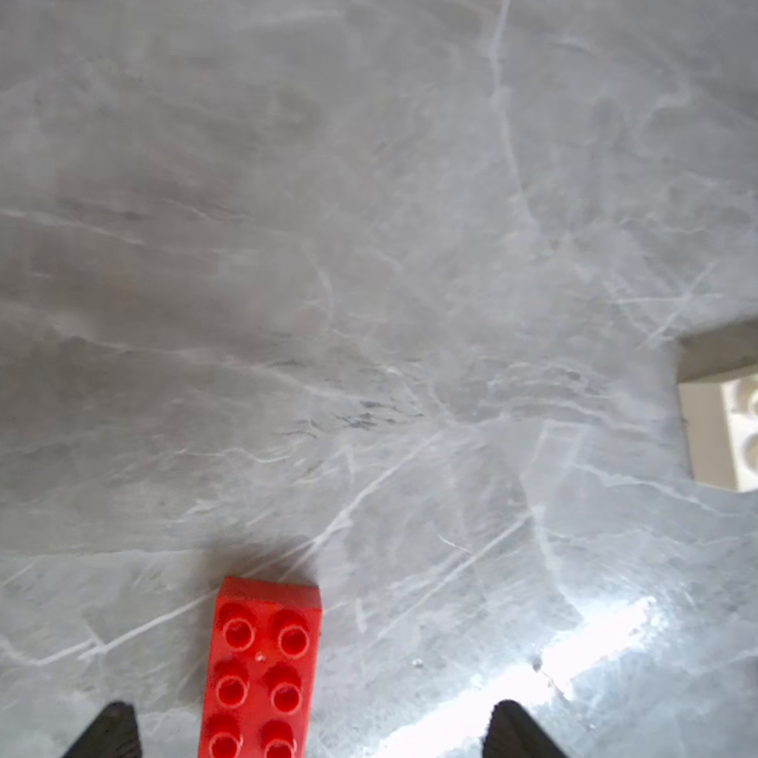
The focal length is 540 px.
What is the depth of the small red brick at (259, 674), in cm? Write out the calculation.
True span ≈ 3.2 cm
Edges: (208, 669), (314, 681)
Apparent span = √((314 − 208)² + (681 − 669)²) = 107 px
Depth = focal length × true span / apparent span = 540 × 3.2 / 107 = 16.1 cm
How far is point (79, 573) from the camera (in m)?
0.18
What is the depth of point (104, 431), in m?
0.18
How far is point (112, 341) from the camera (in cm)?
17.4
